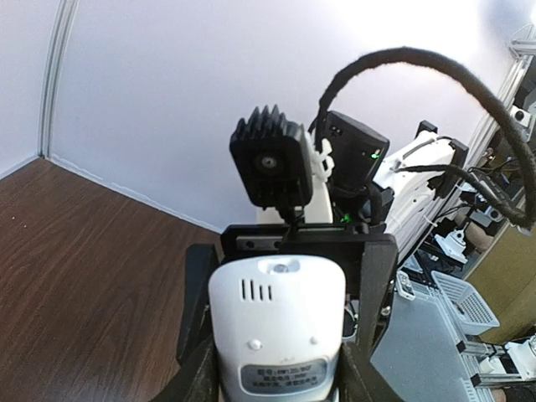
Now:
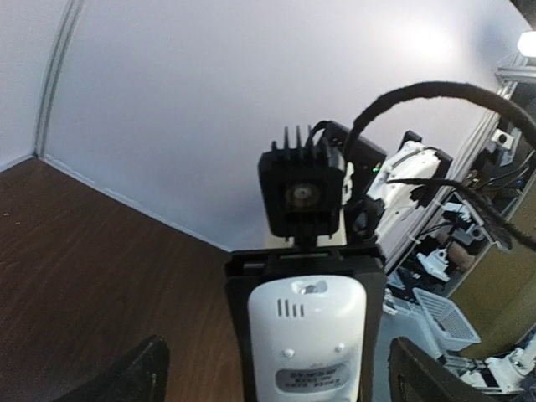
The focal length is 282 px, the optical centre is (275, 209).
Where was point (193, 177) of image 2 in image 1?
[201, 167]
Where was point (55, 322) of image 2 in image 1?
[65, 324]
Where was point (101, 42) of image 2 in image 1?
[99, 37]
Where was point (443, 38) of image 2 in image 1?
[452, 11]
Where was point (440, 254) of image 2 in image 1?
[458, 235]
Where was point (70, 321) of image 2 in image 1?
[80, 322]
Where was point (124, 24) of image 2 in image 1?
[120, 17]
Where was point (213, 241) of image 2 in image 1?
hidden
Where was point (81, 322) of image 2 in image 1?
[91, 322]
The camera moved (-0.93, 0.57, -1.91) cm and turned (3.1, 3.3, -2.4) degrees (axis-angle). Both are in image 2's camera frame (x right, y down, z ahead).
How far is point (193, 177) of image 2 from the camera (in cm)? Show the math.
Same point in image 1: (201, 167)
Lens distortion: small
Without the rotation = (201, 167) rotated by (-3.1, -3.3, 2.4) degrees = (185, 178)
Parallax in x = 185 − 193 = -8 px, too small to triangulate
Estimated depth ≈ 63.9 cm
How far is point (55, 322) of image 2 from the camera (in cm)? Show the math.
Same point in image 1: (65, 324)
Lens distortion: too large to triangulate
Estimated depth ≈ 28.8 cm
